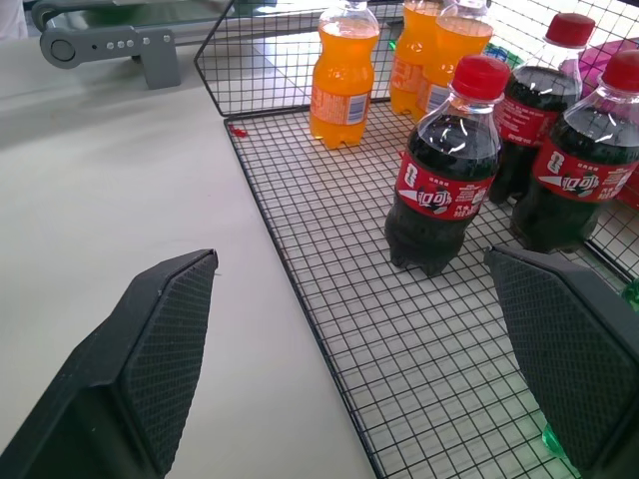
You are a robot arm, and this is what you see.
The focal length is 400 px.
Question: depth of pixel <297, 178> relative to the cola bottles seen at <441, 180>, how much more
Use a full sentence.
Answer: The distance from the camera to pixel <297, 178> exceeds that to the cola bottles seen at <441, 180> by 14.5 centimetres.

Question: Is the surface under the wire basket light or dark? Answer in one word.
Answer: Light

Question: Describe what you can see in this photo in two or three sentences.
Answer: Several plastic drink bottles, some holding a dark drink and others an orange one, stand in or around a black wire mesh basket on a pale surface. Two dark gripper fingers reach in from the lower corners. A grey device or piece of equipment sits at the top left.

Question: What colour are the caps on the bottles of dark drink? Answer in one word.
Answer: Red

